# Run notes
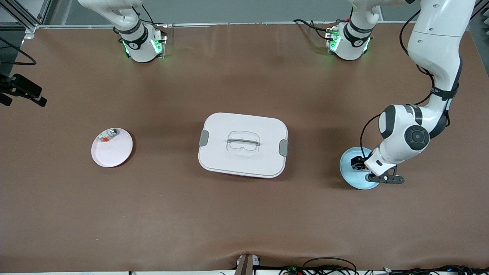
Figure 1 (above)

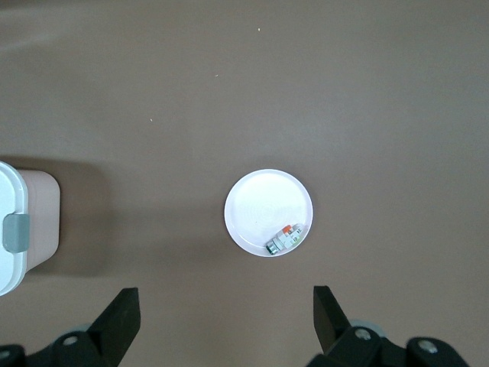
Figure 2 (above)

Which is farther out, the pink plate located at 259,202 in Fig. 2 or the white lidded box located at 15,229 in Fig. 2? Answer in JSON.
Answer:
{"answer": "pink plate"}
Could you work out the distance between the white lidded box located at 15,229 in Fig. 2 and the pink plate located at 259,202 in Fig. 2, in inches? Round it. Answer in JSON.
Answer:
{"answer_in": 17}
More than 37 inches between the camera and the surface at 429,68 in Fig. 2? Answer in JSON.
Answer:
{"answer": false}
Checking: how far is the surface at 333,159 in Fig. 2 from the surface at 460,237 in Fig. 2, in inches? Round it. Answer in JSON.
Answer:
{"answer_in": 13}
